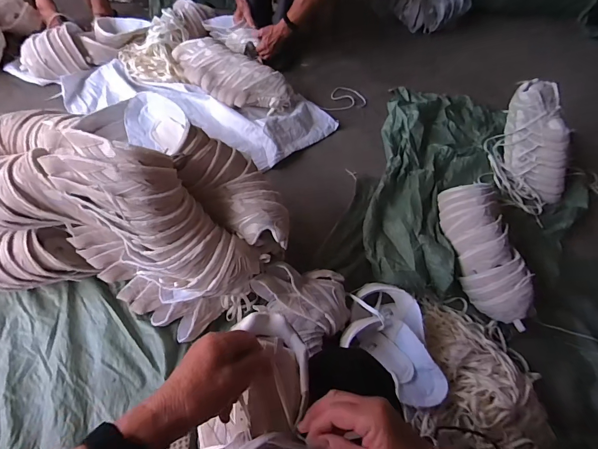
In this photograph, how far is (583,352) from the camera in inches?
35.63

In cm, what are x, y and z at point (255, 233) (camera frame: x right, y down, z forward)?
(-9.4, 1.9, 74.7)

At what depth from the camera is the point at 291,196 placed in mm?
1172

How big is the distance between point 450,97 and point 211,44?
105.0 centimetres

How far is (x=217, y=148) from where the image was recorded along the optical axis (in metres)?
0.782

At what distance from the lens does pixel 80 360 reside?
2.637ft

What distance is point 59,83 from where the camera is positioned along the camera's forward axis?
4.432 feet

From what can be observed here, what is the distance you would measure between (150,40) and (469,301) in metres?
1.544

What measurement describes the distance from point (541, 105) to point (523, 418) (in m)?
0.989

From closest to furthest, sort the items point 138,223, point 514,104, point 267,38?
1. point 138,223
2. point 514,104
3. point 267,38

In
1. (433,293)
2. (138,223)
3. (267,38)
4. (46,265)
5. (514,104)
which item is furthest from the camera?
(267,38)

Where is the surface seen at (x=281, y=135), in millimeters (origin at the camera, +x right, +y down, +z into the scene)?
(-64, -329, 1284)

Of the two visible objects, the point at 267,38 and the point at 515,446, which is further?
the point at 267,38

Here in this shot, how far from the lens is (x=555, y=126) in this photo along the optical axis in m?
1.171

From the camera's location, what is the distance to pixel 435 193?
1165mm

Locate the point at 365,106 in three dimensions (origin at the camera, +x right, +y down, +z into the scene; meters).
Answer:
(0.287, -0.506, 1.504)

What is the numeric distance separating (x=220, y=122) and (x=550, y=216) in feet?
4.079

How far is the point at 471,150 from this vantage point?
4.479ft

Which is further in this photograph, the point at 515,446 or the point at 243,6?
the point at 243,6

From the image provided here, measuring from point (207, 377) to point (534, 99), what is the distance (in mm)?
1357

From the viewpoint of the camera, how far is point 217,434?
395 millimetres

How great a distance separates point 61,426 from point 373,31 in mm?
2204

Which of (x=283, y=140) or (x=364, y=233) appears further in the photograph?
(x=283, y=140)
